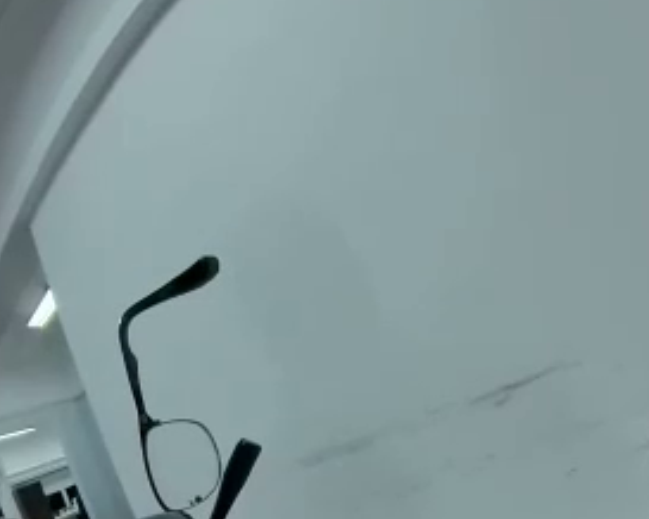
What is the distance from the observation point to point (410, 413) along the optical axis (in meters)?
0.56

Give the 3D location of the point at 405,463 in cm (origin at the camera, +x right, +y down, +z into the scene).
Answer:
(15.3, 32.0, 55.1)

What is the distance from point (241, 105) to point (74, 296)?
29.42 inches

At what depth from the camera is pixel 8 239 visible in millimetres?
1088

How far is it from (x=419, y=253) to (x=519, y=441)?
315mm

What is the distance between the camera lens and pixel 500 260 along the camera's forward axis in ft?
1.79

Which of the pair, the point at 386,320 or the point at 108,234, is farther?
the point at 108,234

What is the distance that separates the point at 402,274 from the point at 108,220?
0.77 metres

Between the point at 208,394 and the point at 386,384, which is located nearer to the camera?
the point at 386,384

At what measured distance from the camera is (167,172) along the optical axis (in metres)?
0.81

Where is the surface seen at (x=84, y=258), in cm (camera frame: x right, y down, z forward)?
(-69.6, -4.2, 92.7)

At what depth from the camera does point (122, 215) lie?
86.5cm

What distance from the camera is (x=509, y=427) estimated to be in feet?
1.66

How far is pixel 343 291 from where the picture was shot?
62.8 centimetres

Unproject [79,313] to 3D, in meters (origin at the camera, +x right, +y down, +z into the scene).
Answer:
(-0.738, 0.128, 0.925)

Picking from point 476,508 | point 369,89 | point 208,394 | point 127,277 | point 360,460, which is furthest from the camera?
point 127,277

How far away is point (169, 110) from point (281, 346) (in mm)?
616

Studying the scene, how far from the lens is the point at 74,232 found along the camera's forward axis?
37.66 inches

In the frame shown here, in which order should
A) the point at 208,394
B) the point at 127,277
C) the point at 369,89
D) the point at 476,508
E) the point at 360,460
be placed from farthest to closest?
the point at 127,277 → the point at 208,394 → the point at 369,89 → the point at 360,460 → the point at 476,508

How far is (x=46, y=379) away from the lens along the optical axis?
11.904 feet

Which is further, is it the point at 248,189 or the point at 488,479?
the point at 248,189

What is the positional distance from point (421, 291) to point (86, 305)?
0.91 metres

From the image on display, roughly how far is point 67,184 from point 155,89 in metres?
0.45
